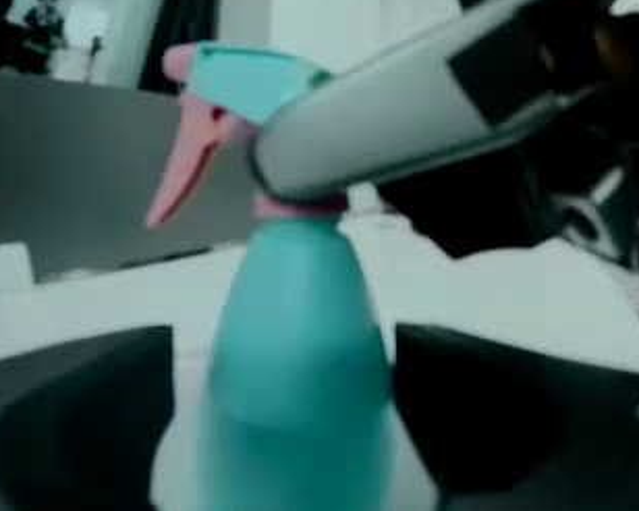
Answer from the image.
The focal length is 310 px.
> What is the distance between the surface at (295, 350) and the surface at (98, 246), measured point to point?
379 millimetres
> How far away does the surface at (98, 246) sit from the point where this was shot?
346 millimetres
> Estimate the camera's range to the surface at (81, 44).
731 millimetres
